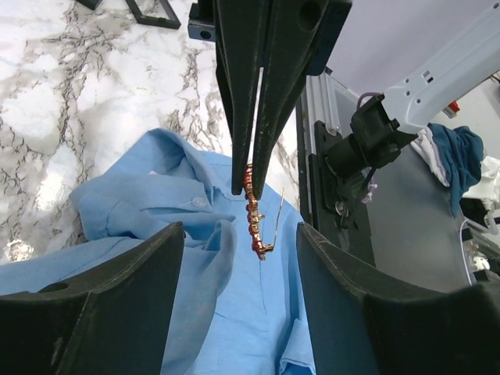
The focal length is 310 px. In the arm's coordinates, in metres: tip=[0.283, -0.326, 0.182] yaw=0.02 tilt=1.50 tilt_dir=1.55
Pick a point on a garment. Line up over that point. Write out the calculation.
Garment: at (240, 302)
Where the gripper would land: (238, 229)
Error right in the picture: about 0.094 m
Error up in the picture: about 0.013 m, ignoring height (the point only appears below the landing spot because of the viewpoint)
Picture right, in the arm's axes = (cos(yaw), sin(yaw)) = (cos(0.02), sin(0.02)) = (1.000, 0.020)
Picture up, in the arm's axes = (-sin(yaw), cos(yaw)) = (-0.020, 1.000)
Move = error right * picture right + error up * picture up = 0.094 * (1.000, 0.020) + 0.013 * (-0.020, 1.000) = (0.094, 0.015) m
Target = tip + move = (0.283, -0.326) + (0.094, 0.015) = (0.377, -0.311) m
Length of the move = sqrt(0.094^2 + 0.015^2) = 0.095 m
Already lined up (within 0.02 m)? 0.095 >= 0.02, so no
